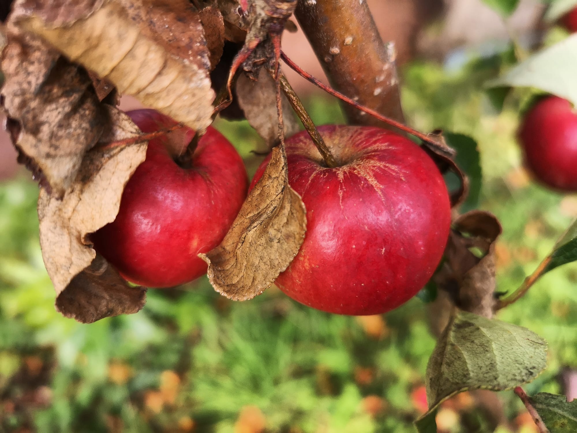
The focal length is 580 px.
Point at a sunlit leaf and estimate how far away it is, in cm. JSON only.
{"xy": [482, 357], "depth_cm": 20.1}
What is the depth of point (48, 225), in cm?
19.8
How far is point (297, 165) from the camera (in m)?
0.21
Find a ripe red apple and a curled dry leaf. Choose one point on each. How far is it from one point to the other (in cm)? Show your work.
Ripe red apple: at (364, 220), depth: about 19.7 cm
Curled dry leaf: at (86, 220), depth: about 19.0 cm
Difference across the image: about 9.2 cm
Depth difference = 19.7 - 19.0 = 0.7 cm
Straight-line distance = sqrt(difference across the image^2 + depth difference^2) = sqrt(9.2^2 + 0.7^2) = 9.2 cm
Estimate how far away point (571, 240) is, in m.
0.24
